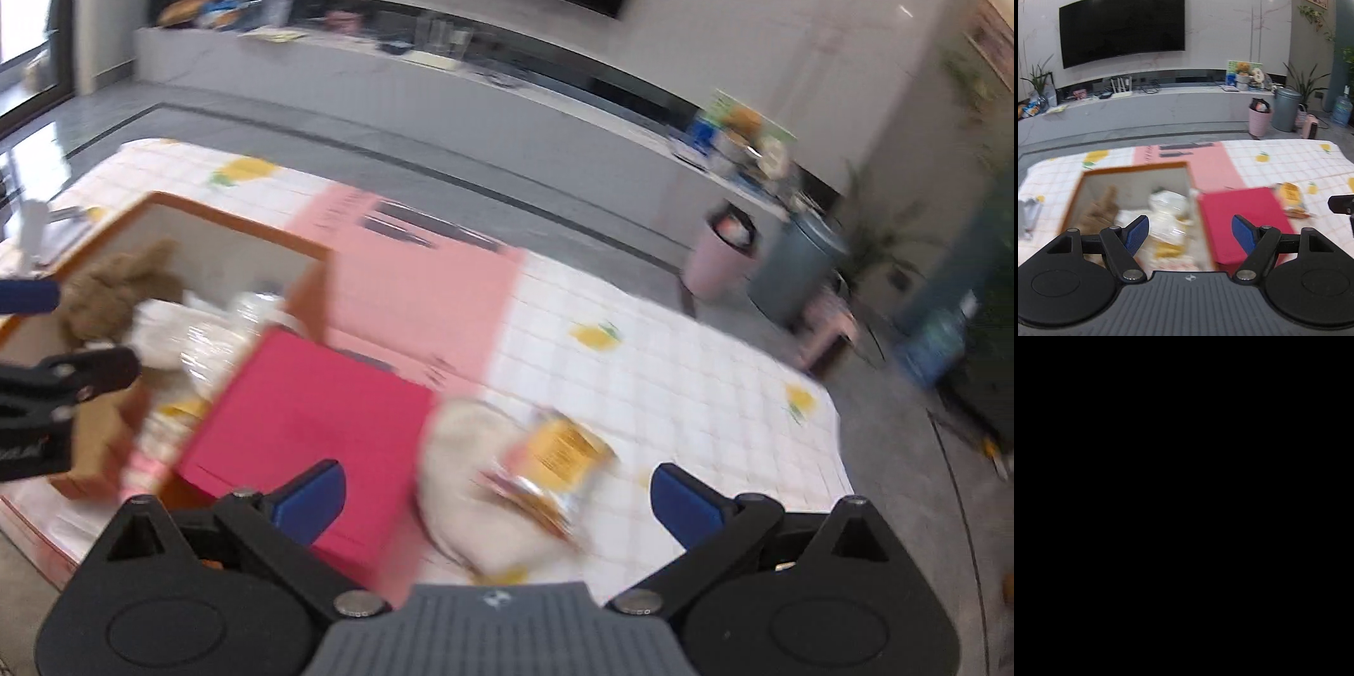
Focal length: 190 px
Estimate how far from the lens the orange-rimmed white box at pixel <1134, 169> is.
A: 0.74 m
B: 0.17 m
C: 1.55 m
D: 0.36 m
D
depth from camera for the point at <1234, 191>
A: 0.58 m
B: 1.17 m
C: 0.29 m
C
How far do you reckon the orange-rimmed white box at pixel <1134, 169> is from the point at <1234, 191>?
A: 0.19 m
B: 0.09 m
A
